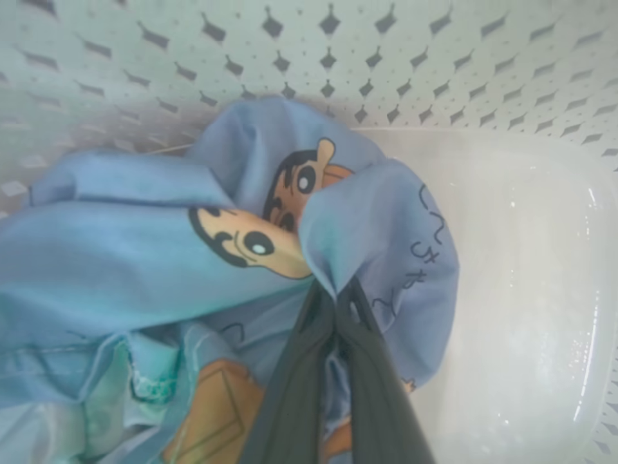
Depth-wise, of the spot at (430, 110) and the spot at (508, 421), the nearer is the spot at (430, 110).
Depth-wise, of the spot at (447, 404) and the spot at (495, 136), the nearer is the spot at (495, 136).
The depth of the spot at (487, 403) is 149 millimeters.
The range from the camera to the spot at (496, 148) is 130 millimeters.
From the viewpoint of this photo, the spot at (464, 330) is 148 millimeters away.
